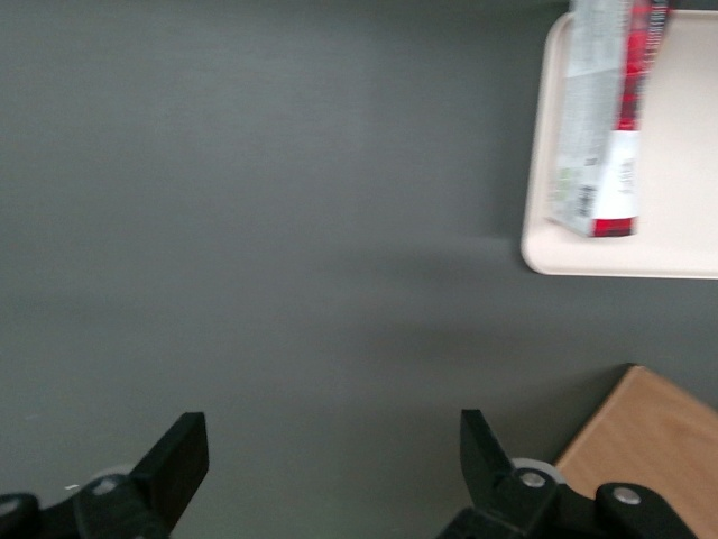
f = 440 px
> Where in the image do you see any box, and how far from the camera (in inches)?
x=606, y=124, 14.5 inches
> Quick one: depth of the surface at x=127, y=25 (inches)?
Approx. 16.8 inches
> Pick the nearer of the tray and the surface at x=293, y=487.
The tray
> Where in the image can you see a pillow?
This photo doesn't show any pillow.
